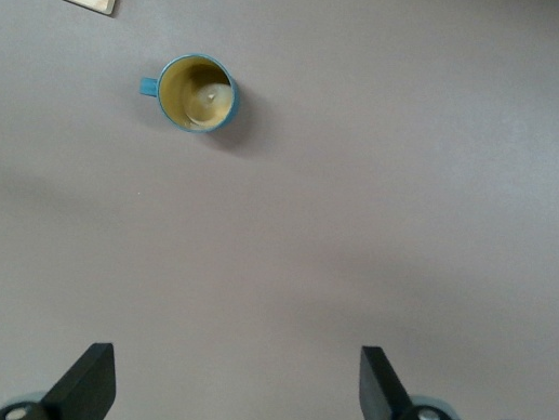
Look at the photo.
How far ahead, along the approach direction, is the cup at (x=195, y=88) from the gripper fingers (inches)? 15.3 inches.
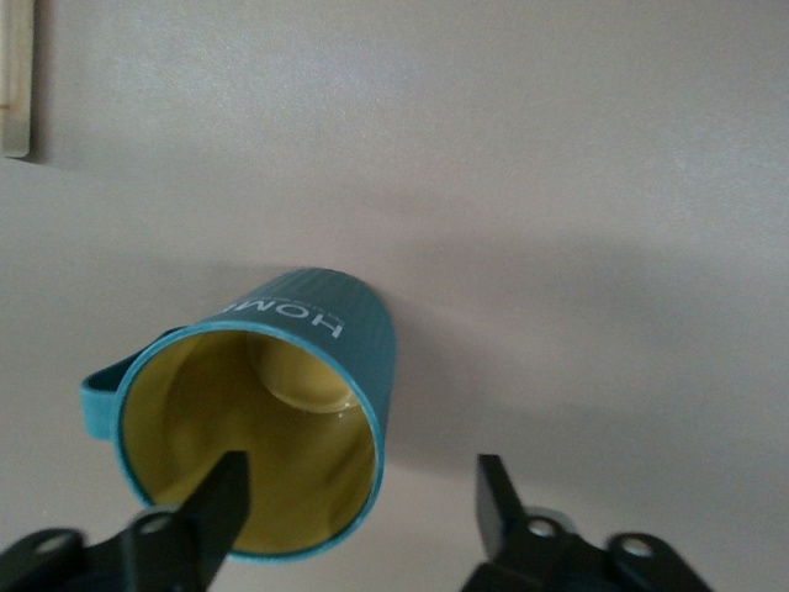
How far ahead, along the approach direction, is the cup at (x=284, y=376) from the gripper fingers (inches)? 2.9 inches.
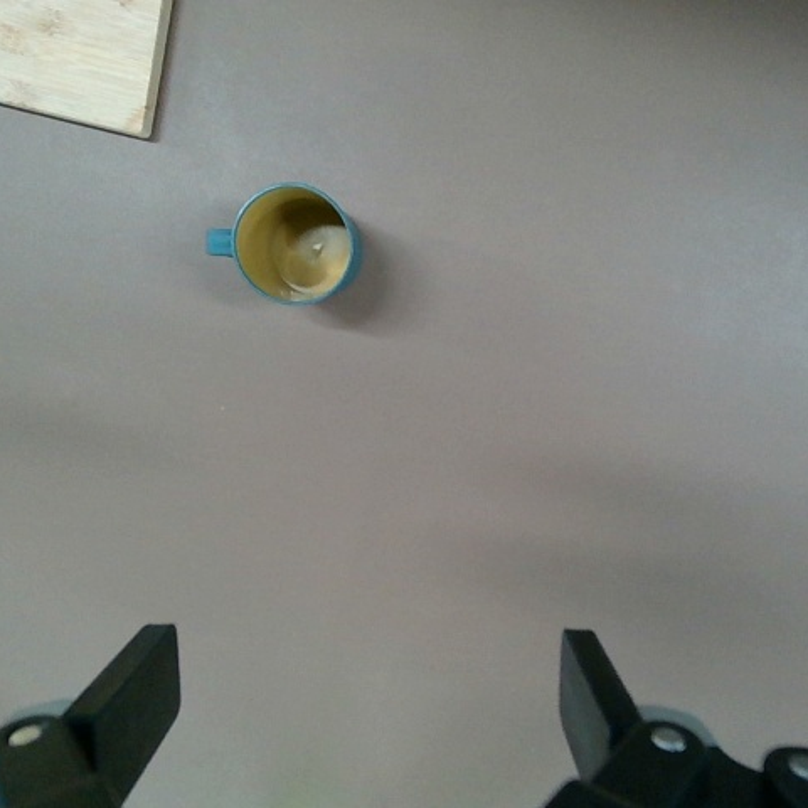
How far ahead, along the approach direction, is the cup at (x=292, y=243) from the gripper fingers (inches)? 15.4 inches.
